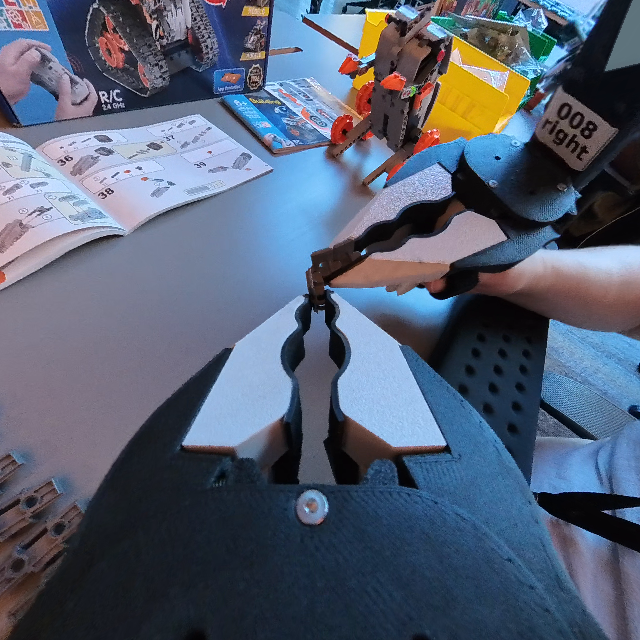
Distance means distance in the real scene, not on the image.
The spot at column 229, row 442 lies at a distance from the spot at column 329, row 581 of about 3 cm.
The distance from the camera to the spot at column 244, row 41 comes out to 35 cm.
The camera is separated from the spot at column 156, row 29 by 28 cm.
